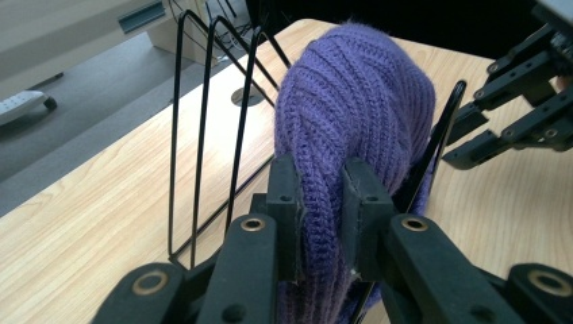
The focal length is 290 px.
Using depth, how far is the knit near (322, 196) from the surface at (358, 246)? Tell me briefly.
From the knit near (322, 196) to the surface at (358, 246) it is 1.8 cm.
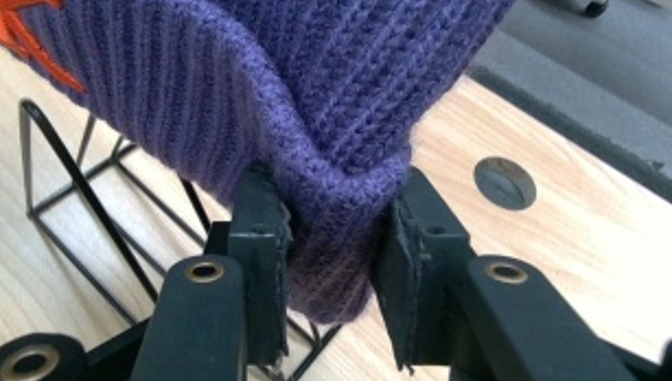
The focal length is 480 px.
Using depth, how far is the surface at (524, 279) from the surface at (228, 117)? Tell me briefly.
From the surface at (524, 279) to the surface at (228, 117) it is 6.8 cm.
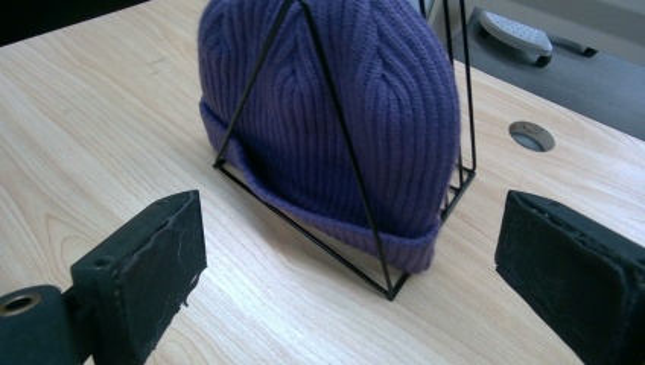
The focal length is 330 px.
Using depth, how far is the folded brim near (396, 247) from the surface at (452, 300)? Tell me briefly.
From the folded brim near (396, 247) to the surface at (452, 300) it is 7.5 cm.
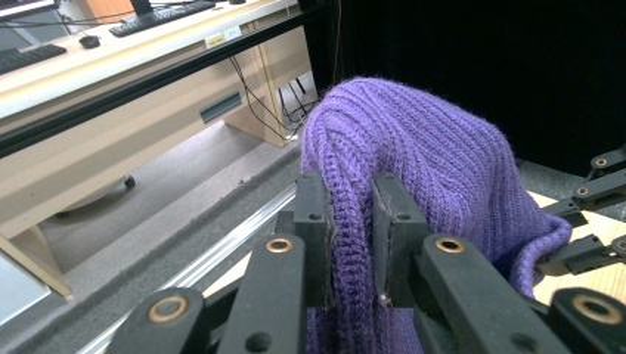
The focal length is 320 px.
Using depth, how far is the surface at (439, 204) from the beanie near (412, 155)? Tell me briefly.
From the surface at (439, 204) to the beanie near (412, 155) it is 1.9 cm.
